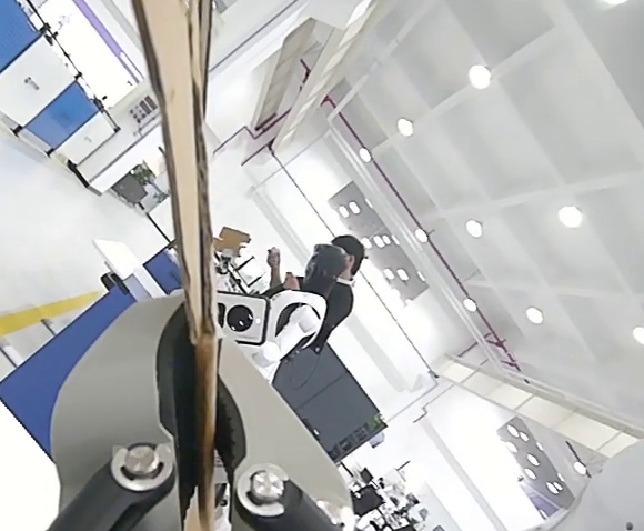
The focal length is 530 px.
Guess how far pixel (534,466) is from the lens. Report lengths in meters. 7.1m
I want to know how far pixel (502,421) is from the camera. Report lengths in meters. 7.3m
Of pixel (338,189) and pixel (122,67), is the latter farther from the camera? No
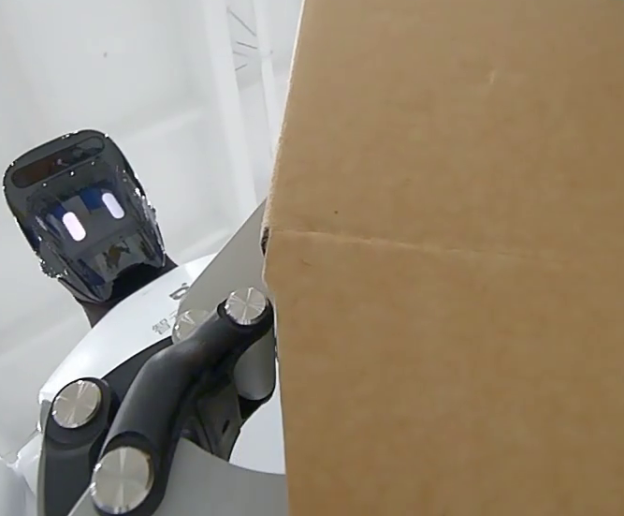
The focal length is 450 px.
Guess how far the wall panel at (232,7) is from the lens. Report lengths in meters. 2.9m
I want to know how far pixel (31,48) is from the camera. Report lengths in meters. 2.7m
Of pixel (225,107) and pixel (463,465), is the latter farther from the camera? No
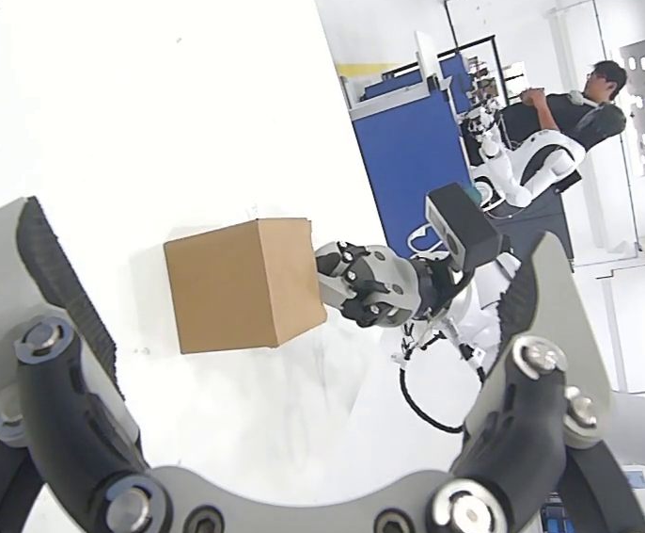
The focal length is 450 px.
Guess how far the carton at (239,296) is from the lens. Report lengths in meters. 0.3m
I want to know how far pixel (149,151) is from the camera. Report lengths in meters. 0.3m
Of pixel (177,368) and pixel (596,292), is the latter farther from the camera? Yes
